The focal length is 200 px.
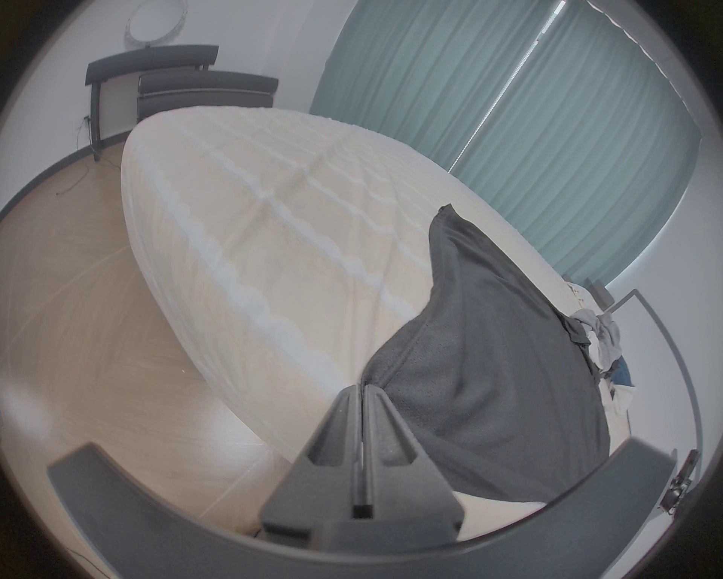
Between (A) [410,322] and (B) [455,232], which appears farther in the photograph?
(B) [455,232]

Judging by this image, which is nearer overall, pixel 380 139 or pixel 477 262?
pixel 477 262

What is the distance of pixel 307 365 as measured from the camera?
0.332 ft

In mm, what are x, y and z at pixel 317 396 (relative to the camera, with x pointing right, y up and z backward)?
(-23, -57, -95)

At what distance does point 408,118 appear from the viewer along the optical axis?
128.0 centimetres

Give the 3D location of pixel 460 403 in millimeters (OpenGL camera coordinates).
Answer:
(70, -79, -115)

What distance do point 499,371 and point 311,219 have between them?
220 millimetres

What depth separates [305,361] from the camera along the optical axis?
10.2 cm

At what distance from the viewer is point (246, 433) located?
32.7 centimetres

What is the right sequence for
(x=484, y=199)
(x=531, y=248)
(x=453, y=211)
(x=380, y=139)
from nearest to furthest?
(x=453, y=211) < (x=380, y=139) < (x=531, y=248) < (x=484, y=199)

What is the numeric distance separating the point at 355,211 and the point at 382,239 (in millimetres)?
47

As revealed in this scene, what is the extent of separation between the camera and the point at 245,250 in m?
0.123

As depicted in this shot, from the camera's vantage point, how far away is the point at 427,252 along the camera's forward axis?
21.6 centimetres

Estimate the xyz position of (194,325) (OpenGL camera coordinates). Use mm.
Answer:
(-107, -23, -101)

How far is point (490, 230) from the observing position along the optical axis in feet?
1.596

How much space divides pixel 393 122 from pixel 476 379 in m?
1.958

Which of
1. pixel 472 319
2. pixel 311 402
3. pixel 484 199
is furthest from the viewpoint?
pixel 484 199

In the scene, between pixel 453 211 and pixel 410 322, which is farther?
pixel 453 211

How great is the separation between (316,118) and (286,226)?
0.616 metres

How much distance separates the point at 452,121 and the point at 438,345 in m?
1.793

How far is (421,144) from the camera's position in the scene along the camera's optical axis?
135.3 centimetres

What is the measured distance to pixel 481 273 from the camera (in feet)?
0.825

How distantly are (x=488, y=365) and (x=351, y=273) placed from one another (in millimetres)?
142
